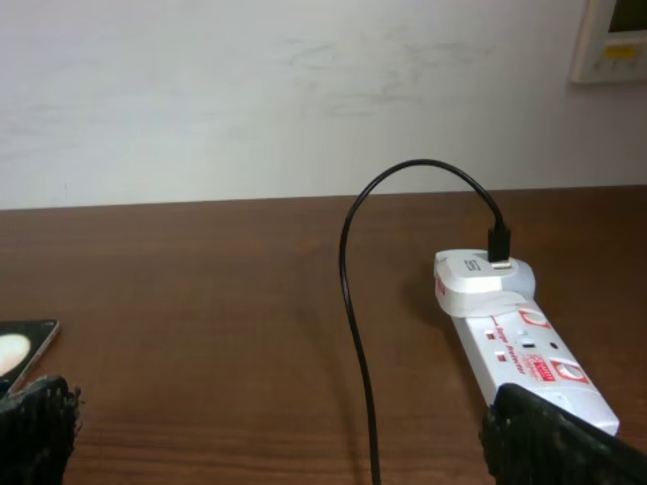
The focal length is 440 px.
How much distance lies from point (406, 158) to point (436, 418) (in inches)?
15.23

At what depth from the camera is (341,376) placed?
0.332 metres

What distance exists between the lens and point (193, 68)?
1.763 feet

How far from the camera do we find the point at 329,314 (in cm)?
39.8

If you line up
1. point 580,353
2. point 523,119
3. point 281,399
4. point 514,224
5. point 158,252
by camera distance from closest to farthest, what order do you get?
1. point 281,399
2. point 580,353
3. point 158,252
4. point 514,224
5. point 523,119

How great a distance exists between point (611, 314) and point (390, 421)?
0.230 metres

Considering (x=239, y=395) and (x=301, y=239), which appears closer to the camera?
(x=239, y=395)

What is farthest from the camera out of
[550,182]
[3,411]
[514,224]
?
[550,182]

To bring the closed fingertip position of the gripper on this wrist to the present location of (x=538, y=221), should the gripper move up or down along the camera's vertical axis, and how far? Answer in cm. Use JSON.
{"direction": "up", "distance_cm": 6.0}

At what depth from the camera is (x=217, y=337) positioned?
37.1 cm

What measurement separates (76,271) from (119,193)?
18.4cm

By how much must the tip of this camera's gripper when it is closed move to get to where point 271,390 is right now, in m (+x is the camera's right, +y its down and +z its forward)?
(-0.030, 0.074, 0.226)

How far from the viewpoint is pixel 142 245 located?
517mm

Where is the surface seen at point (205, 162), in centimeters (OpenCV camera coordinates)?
(-16.5, -11.2, 59.9)

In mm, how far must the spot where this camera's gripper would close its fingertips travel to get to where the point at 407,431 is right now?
224

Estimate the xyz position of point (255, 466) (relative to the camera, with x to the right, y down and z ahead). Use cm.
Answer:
(-4.2, 13.9, 26.7)

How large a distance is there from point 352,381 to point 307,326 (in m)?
0.072

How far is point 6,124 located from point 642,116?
84.1 centimetres

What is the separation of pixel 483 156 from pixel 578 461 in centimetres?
58.5

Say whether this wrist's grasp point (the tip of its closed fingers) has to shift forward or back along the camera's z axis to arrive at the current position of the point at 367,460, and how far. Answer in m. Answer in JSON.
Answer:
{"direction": "forward", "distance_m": 0.178}

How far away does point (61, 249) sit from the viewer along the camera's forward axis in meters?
0.511

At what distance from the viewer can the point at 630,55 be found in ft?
1.784

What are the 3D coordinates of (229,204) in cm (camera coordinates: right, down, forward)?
(-13.4, -5.5, 61.6)

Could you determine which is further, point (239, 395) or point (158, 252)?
point (158, 252)

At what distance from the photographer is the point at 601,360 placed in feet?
1.141

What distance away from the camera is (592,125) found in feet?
1.952
